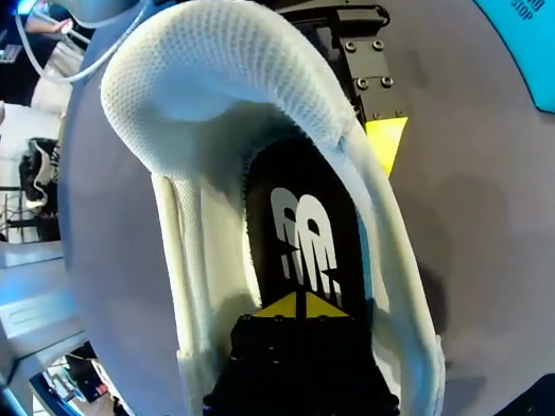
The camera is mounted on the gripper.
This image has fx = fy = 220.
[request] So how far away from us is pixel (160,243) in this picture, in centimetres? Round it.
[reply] About 17 cm.
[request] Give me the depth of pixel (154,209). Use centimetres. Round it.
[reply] About 17 cm.
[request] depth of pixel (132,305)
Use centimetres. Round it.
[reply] About 18 cm.
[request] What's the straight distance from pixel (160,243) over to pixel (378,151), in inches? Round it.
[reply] About 7 in.
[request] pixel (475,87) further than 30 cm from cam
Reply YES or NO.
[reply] NO.
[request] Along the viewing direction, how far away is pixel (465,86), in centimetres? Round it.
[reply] About 11 cm.
